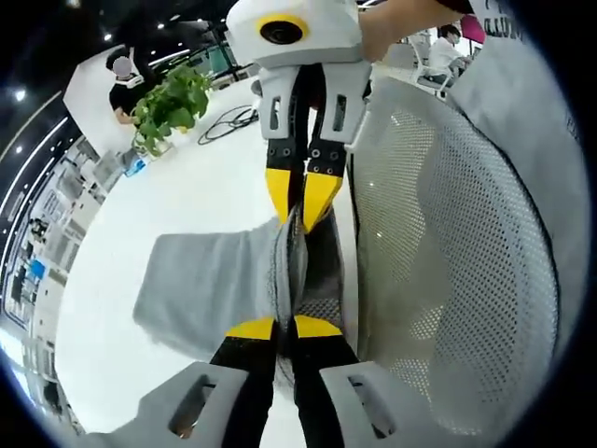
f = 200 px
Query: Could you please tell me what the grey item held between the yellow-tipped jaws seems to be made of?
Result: Soft fabric
Query: does the point at (327, 174) exceed 0.19 metres in distance from the camera
Reply YES or NO.
Result: NO
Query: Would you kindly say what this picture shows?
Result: The picture shows two yellow-tipped grippers handling a grey cloth at a white table, beside a grey mesh container.
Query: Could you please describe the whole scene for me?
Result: Two grippers with yellow-tipped jaws are holding a piece of grey cloth over a white table, with a grey mesh container standing to the right. A leafy green plant sits toward the back of the table. Behind it is an indoor workspace with ceiling lights and a couple of people in the background.
